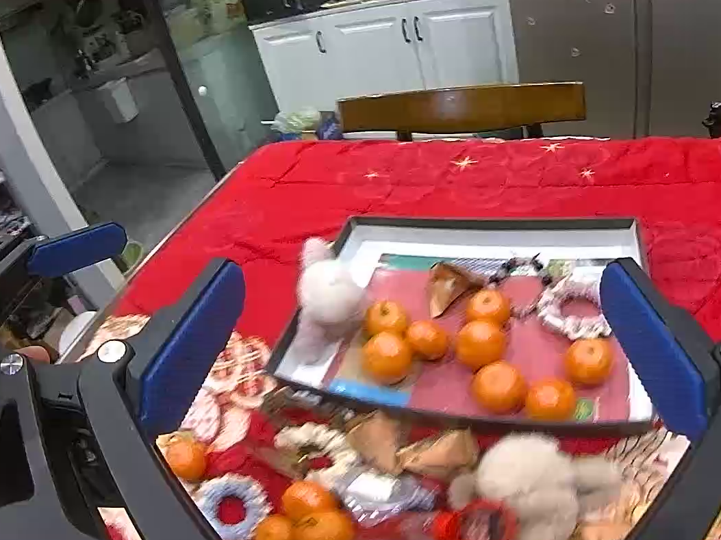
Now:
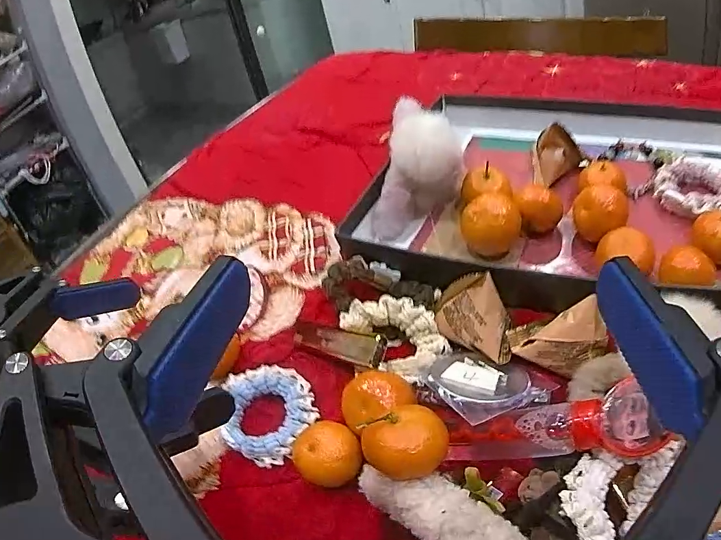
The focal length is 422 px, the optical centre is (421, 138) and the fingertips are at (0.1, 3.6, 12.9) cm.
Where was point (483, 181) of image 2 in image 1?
[381, 317]
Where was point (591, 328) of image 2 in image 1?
[460, 453]
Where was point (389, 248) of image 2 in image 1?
[306, 384]
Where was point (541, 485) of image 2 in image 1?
out of view
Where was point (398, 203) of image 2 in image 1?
[313, 338]
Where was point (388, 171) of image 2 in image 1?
[302, 310]
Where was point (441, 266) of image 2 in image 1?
[347, 400]
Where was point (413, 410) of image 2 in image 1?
[330, 513]
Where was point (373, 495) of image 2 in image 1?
out of view
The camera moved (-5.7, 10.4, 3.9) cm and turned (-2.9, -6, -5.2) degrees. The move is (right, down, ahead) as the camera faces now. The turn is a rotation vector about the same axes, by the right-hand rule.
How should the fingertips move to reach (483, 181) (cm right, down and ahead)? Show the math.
Match in image 1: (381, 317)
Lens distortion: too large to triangulate
Depth ≈ 31.0 cm
Right of the camera = (x - centre x) · depth / focal length = (483 - 421) · 31.0 / 422 = 4.6 cm
Down from the camera = (y - centre y) · depth / focal length = (181 - 138) · 31.0 / 422 = 3.2 cm
Offset = (right, down, depth) - fingertips = (4.6, 3.2, 31.0) - (0.1, 3.6, 12.9) = (4.5, -0.4, 18.1) cm
Would closing now pinch that exact spot? no
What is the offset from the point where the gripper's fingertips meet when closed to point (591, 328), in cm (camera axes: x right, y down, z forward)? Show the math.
Match in image 1: (460, 453)
Lens distortion: too large to triangulate
Depth ≈ 19.0 cm
Right of the camera ≈ 8.8 cm
Down from the camera ≈ 9.9 cm
Offset = (right, down, depth) - fingertips = (8.8, 9.9, 19.0) - (0.1, 3.6, 12.9) = (8.7, 6.3, 6.1) cm
Would closing now pinch that exact spot? no
